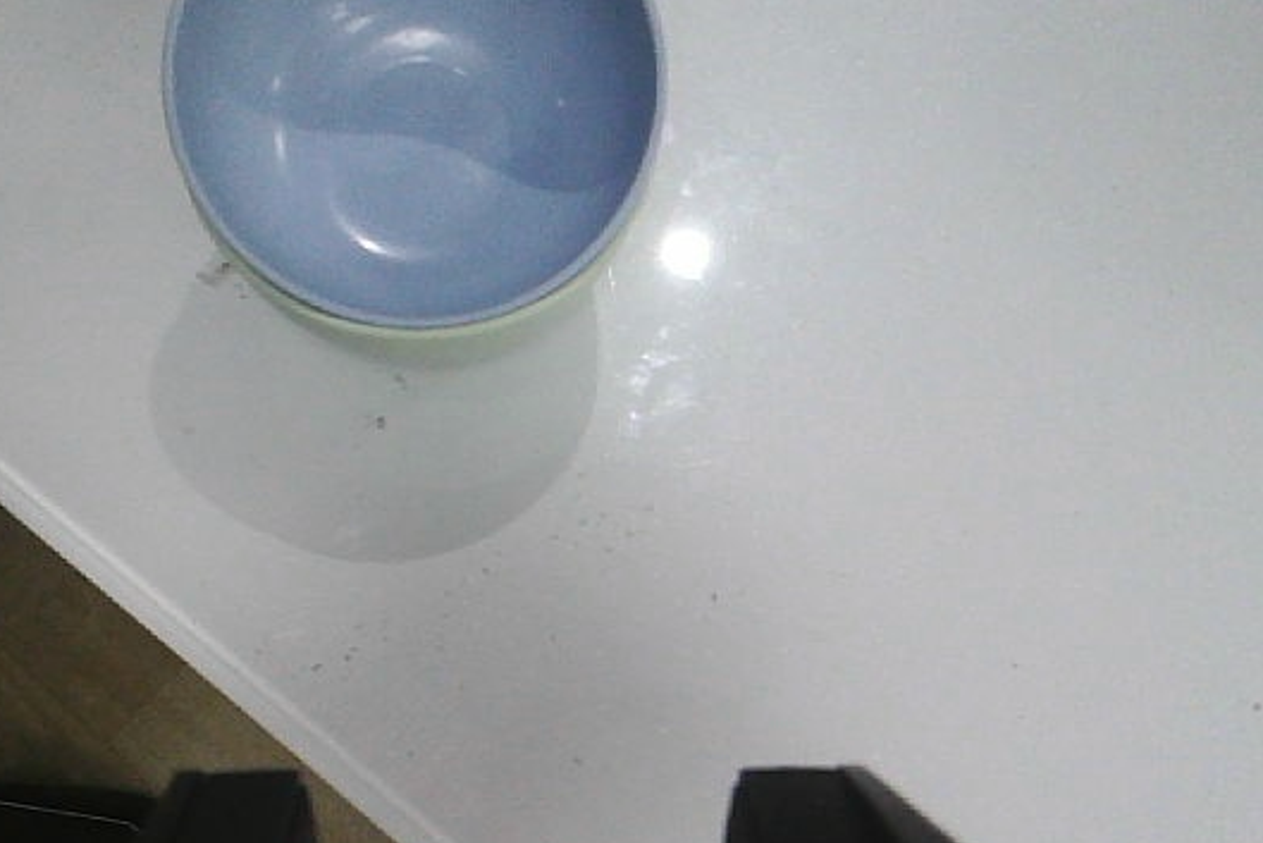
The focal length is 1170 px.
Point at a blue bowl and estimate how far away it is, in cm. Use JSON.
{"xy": [411, 144], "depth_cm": 39.6}
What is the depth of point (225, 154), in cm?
35.0
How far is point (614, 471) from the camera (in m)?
0.37
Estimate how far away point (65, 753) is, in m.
1.06
